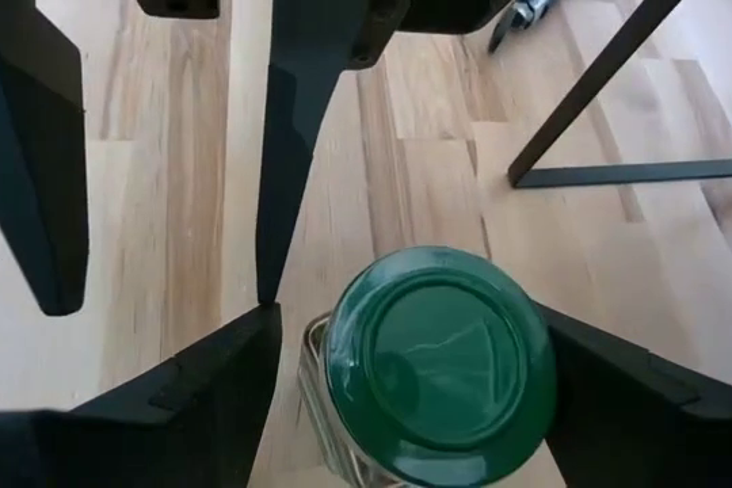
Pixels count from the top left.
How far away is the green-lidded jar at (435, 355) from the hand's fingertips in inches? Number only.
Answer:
1.1
